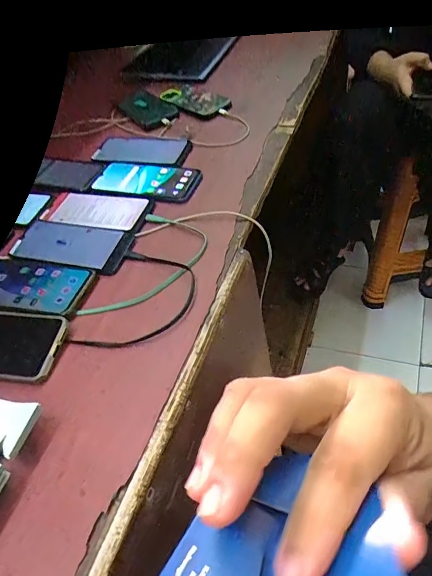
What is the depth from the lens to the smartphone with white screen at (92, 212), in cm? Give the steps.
Edges: (58, 206), (148, 213)
Physical size parallel to the image plane ≈ 13.4 cm
Size in the image = sqrt((148 - 58)^2 + (213 - 206)^2) = 90 px
Focal length ≈ 390 px
Depth = focal length * physical size / size in the image = 390 * 13.4 / 90 = 58.1 cm
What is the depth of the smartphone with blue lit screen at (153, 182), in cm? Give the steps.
Edges: (96, 178), (197, 188)
Physical size parallel to the image plane ≈ 16.1 cm
Size in the image = sqrt((197 - 96)^2 + (188 - 178)^2) = 101 px
Depth = focal length * physical size / size in the image = 390 * 16.1 / 101 = 62.2 cm
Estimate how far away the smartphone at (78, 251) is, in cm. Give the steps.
Edges: (21, 237), (125, 257)
Physical size parallel to the image plane ≈ 14.5 cm
Size in the image = sqrt((125 - 21)^2 + (257 - 237)^2) = 106 px
Depth = focal length * physical size / size in the image = 390 * 14.5 / 106 = 53.3 cm
